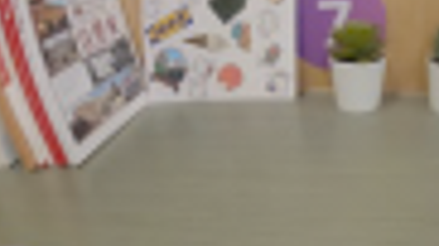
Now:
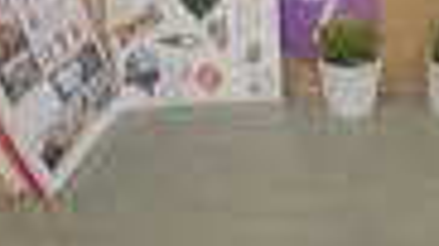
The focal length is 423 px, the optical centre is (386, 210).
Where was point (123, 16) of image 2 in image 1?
[155, 17]
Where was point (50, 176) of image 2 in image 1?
[76, 147]
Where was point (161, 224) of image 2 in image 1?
[177, 187]
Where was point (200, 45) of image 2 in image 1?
[224, 46]
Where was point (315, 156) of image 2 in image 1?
[323, 140]
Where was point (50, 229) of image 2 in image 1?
[71, 192]
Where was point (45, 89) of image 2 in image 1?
[80, 69]
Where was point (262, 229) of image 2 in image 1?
[270, 191]
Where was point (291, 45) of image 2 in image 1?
[307, 50]
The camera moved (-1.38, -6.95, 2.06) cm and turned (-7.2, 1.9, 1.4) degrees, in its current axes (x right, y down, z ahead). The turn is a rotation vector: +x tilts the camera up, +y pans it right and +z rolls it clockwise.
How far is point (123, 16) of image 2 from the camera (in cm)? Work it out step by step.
Match in image 1: (155, 17)
Lens distortion: too large to triangulate
Depth: about 37.0 cm
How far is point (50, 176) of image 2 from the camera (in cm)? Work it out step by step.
Match in image 1: (76, 147)
Lens distortion: too large to triangulate
Depth: about 31.8 cm
